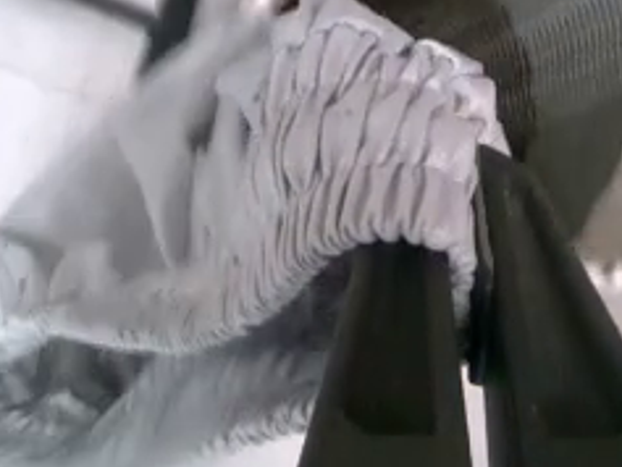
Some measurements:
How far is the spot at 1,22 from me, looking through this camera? around 821 millimetres
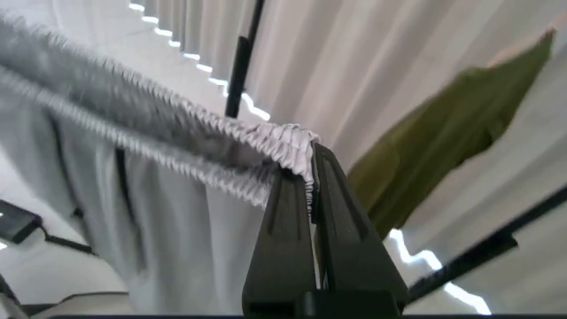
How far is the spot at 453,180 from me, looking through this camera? around 1144 millimetres
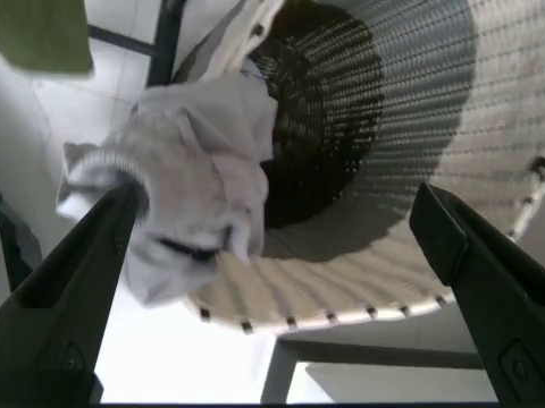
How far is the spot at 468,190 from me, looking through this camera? around 427 millimetres
